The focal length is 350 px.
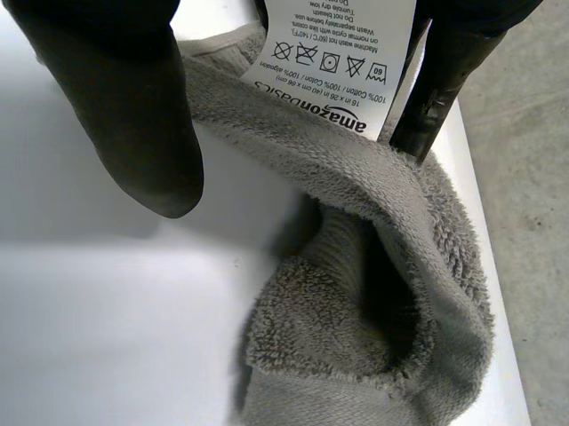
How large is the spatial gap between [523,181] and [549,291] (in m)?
0.187

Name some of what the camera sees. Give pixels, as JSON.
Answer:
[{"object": "grey towel", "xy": [373, 294]}, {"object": "white table", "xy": [108, 320]}, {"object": "white care label", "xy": [331, 62]}]

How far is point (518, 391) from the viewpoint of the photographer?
0.544 m

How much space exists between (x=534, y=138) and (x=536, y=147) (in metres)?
0.016

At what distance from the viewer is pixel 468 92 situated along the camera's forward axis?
0.681m

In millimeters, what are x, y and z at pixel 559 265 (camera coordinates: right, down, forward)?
(446, 90, 556)

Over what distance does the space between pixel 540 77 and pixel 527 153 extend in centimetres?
13.4

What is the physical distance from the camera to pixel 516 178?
2.000 ft

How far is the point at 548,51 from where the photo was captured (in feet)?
1.973

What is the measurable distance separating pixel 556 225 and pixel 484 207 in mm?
109

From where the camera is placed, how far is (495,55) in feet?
2.154

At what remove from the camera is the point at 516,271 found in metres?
0.594

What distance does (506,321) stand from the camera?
1.914 feet

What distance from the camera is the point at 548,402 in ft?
1.787

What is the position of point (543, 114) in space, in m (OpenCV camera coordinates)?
(0.450, -0.164, 0.595)
